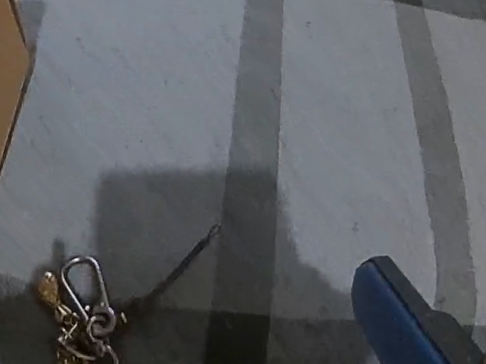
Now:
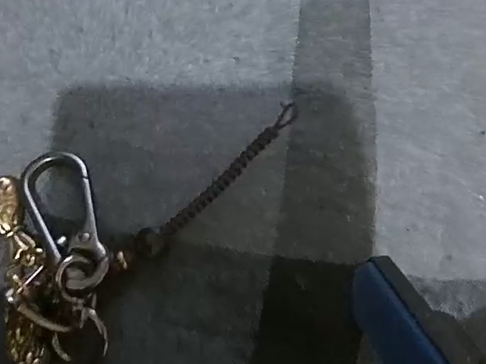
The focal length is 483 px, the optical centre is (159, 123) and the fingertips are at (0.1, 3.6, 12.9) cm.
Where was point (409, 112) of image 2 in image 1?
[302, 218]
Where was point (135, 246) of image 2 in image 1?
[131, 308]
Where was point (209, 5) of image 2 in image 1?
[170, 153]
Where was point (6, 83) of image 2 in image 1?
[42, 212]
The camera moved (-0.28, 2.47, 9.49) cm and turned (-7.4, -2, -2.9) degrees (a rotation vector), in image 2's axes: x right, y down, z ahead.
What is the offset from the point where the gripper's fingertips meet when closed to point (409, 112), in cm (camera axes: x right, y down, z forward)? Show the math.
Match in image 1: (302, 218)
Lens distortion: too large to triangulate
Estimated depth ≈ 14.1 cm
Right of the camera ≈ 8.1 cm
Down from the camera ≈ -0.4 cm
Offset = (right, down, depth) - fingertips = (8.1, -0.4, 14.1) - (0.1, 3.6, 12.9) = (8.0, -4.0, 1.2) cm
Between the fingers? no
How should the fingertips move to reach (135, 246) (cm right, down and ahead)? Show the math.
Match in image 1: (131, 308)
Lens distortion: too large to triangulate
Estimated depth ≈ 12.6 cm
Right of the camera = (x - centre x) × depth / focal length = (135 - 159) × 12.6 / 483 = -0.6 cm
Down from the camera = (y - centre y) × depth / focal length = (246 - 123) × 12.6 / 483 = 3.2 cm
Offset = (right, down, depth) - fingertips = (-0.6, 3.2, 12.6) - (0.1, 3.6, 12.9) = (-0.7, -0.4, -0.3) cm
Between the fingers? yes
